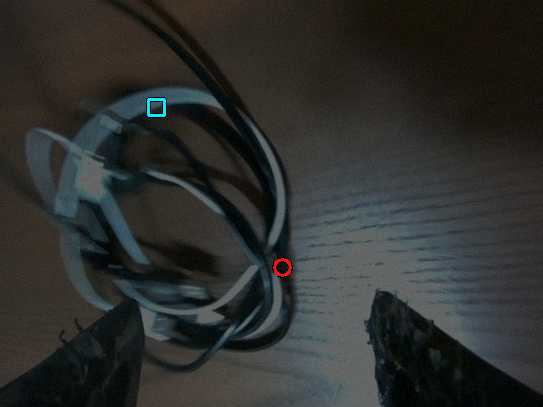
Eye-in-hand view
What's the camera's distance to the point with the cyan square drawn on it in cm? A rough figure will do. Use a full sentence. The range from the camera to the point with the cyan square drawn on it is 18 cm.
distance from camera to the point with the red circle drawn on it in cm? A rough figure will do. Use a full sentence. Along the camera's viewing axis, the point with the red circle drawn on it is 18 cm out.
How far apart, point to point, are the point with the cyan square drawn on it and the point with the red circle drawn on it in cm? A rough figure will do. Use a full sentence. The vector from the point with the cyan square drawn on it to the point with the red circle drawn on it has a length of 10 cm.
